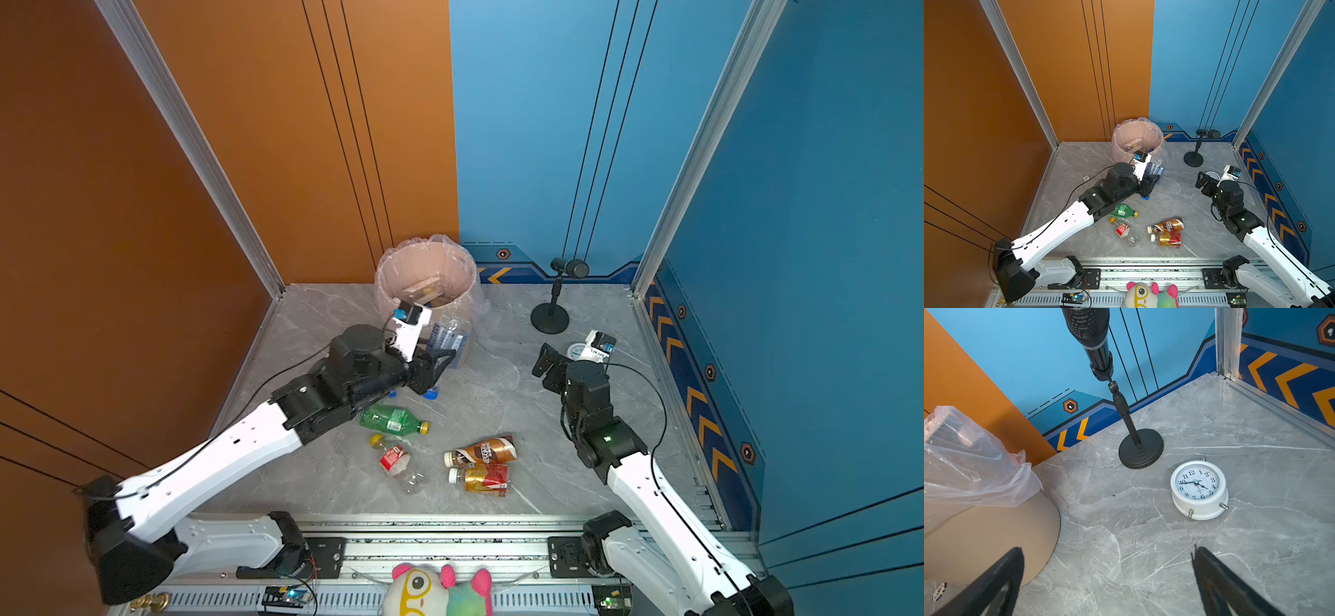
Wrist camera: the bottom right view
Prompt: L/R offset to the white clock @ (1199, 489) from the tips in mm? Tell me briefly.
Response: Estimate: 151 millimeters right.

